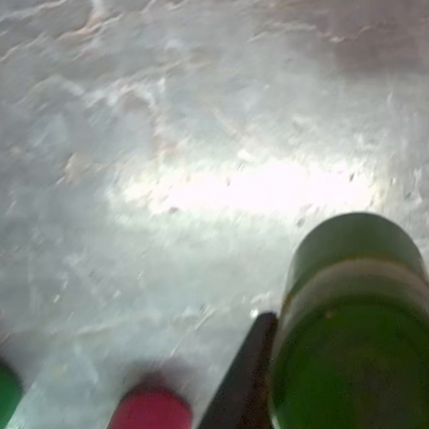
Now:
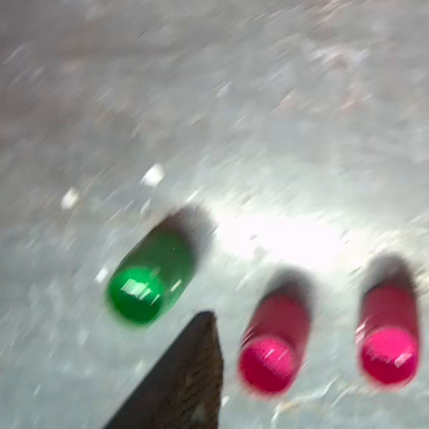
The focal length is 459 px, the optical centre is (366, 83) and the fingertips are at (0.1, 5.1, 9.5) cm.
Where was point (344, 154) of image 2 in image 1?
[174, 218]
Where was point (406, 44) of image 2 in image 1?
[220, 60]
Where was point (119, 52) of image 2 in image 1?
out of view
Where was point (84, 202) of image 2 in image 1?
out of view
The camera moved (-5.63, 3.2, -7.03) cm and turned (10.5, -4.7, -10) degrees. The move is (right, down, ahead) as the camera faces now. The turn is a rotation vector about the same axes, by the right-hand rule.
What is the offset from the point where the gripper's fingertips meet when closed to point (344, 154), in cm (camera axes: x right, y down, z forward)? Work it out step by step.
Same point in image 1: (174, 218)
Lens distortion: small
Without the rotation = (174, 218) rotated by (-10.5, 4.7, 10) degrees = (177, 274)
Disparity in x = 177 - 344 = -167 px
Pixels from centre = 177 - 366 = -189 px
Depth = (focal length * move right - pixels from centre * move ahead) / disparity = (459 * (-5.63) - (-189) * (-7.03)) / (-167) = (-2584.17 - 1328.67) / (-167) = -3912.84 / (-167) = 23.4 cm
Right of the camera ~ -1.2 cm
Down from the camera ~ 3.4 cm
From the fingertips = (right, down, depth) - fingertips = (-1.2, 3.4, 23.4) - (0.1, 5.1, 9.5) = (-1.3, -1.7, 13.9) cm
If I closed now, would that point be between the fingertips? no
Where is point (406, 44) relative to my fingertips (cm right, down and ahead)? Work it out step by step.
Same point in image 1: (220, 60)
Lens distortion: small
Without the rotation = (220, 60) rotated by (-10.5, 4.7, 10) degrees = (259, 122)
Disparity in x = 259 - 406 = -147 px
Pixels from centre = 259 - 366 = -107 px
Depth = (focal length * move right - pixels from centre * move ahead) / disparity = (459 * (-5.63) - (-107) * (-7.03)) / (-147) = (-2584.17 - 752.21) / (-147) = -3336.38 / (-147) = 22.7 cm
Right of the camera ~ 1.9 cm
Down from the camera ~ -1.8 cm
From the fingertips = (right, down, depth) - fingertips = (1.9, -1.8, 22.7) - (0.1, 5.1, 9.5) = (1.8, -6.9, 13.2) cm
If I closed now, would that point be between the fingertips? no
